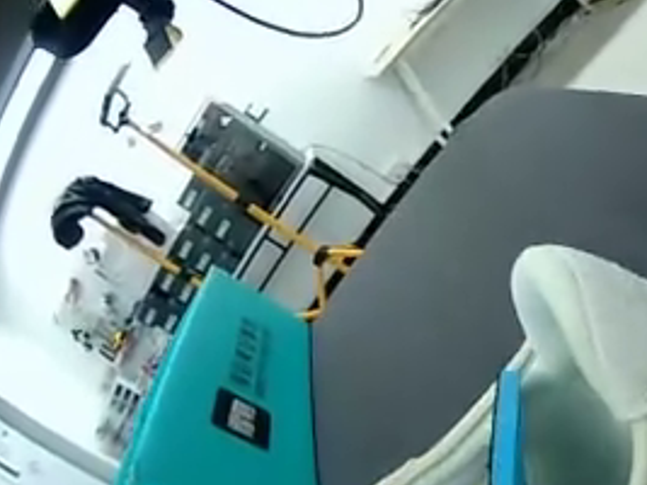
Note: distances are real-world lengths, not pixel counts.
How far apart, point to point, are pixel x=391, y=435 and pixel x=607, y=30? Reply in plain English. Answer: 9.0 feet or so.
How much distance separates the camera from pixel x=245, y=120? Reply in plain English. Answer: It's 8.9 feet away.
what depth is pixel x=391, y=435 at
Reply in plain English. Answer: It's roughly 1.1 feet from the lens.
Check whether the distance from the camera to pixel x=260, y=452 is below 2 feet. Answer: Yes.
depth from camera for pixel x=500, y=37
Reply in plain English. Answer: Pixel x=500, y=37 sits about 9.8 feet away.
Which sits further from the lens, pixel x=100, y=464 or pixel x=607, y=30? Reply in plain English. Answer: Pixel x=100, y=464, it's more distant.
